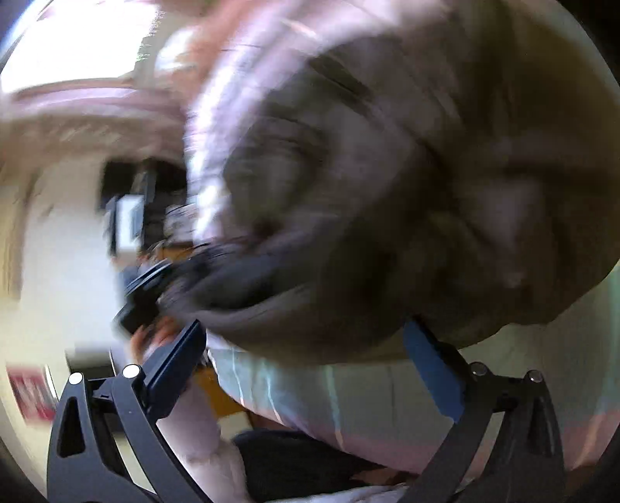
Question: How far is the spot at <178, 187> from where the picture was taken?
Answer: Looks like 1.78 meters.

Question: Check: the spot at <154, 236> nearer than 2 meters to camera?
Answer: yep

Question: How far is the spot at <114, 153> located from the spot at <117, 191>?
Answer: ~0.35 meters

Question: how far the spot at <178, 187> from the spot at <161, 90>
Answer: Approximately 0.87 meters.

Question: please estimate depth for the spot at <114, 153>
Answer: I'd estimate 1.20 meters.

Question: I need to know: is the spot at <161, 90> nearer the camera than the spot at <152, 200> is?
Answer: yep

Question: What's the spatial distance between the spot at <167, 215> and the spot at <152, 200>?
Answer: Roughly 0.19 meters.

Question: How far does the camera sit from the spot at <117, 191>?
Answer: 1.44 meters from the camera.

